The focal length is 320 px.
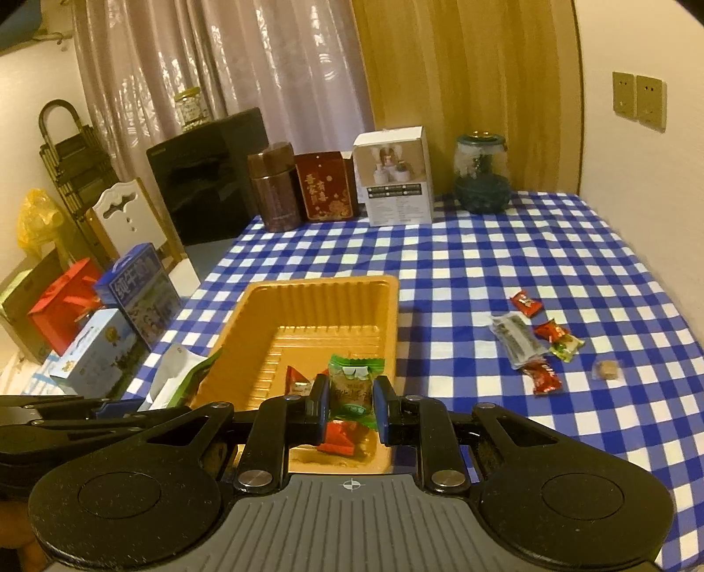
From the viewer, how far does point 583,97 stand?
505mm

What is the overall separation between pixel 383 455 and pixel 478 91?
719 millimetres

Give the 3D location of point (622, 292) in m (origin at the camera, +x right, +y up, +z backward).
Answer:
(0.428, 0.020, -0.388)

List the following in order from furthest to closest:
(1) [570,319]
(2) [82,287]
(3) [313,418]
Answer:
(2) [82,287] → (1) [570,319] → (3) [313,418]

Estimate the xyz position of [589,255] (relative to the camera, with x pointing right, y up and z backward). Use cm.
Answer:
(42.6, 8.8, -47.2)

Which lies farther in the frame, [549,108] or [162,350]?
[549,108]

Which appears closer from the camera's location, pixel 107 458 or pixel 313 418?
pixel 107 458

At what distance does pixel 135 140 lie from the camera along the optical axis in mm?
1544

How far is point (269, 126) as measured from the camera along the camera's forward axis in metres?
1.474

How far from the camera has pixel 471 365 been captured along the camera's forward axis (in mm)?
364

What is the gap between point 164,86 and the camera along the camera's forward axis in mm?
1322

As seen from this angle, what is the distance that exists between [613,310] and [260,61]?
1.699 meters

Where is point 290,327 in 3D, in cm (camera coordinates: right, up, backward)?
(-8.8, -3.3, -47.7)

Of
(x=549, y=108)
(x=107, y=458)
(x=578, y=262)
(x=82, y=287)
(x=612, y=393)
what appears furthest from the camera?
(x=82, y=287)

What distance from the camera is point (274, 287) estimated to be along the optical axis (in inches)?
17.92

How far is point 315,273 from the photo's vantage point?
1.909 feet

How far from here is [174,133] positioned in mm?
1520

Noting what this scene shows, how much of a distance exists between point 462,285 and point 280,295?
27.0 centimetres

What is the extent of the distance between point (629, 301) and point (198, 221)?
1.147 metres

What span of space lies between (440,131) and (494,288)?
0.411 meters

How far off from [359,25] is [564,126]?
0.518 meters

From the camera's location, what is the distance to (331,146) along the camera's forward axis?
60.04 inches

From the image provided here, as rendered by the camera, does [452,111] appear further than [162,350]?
Yes
